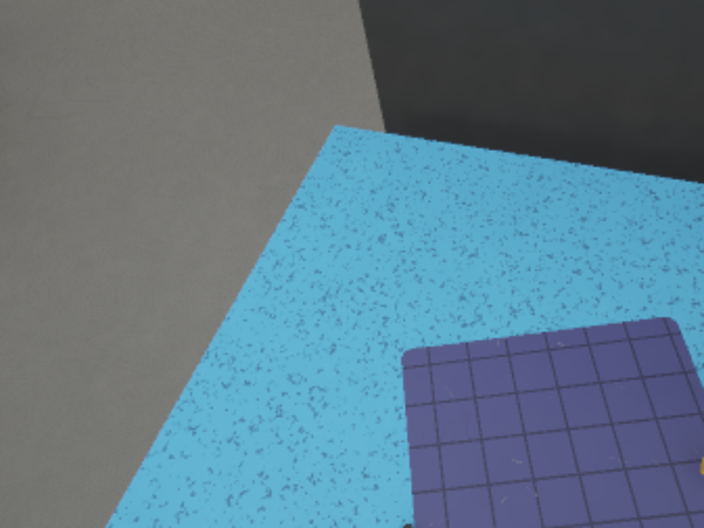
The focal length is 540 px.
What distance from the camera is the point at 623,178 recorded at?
51.1 cm

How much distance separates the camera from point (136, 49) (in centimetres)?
256.1

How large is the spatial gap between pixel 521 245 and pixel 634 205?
4.62 inches

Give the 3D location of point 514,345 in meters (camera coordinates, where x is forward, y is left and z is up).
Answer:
(0.441, -0.138, -0.069)

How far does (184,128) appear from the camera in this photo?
218.3 cm

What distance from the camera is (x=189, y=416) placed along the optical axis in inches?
18.56

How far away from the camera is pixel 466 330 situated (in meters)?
0.459

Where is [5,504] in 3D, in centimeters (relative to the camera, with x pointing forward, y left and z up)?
(147.7, 87.7, -61.6)

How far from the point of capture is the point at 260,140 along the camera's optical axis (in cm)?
205.8

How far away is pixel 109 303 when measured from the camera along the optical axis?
1773 millimetres

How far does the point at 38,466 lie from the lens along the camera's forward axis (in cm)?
151.5

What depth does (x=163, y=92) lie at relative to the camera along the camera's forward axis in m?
2.337

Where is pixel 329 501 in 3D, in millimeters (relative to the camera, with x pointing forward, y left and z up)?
(407, 16, -179)

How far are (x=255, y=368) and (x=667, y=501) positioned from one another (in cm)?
33.9
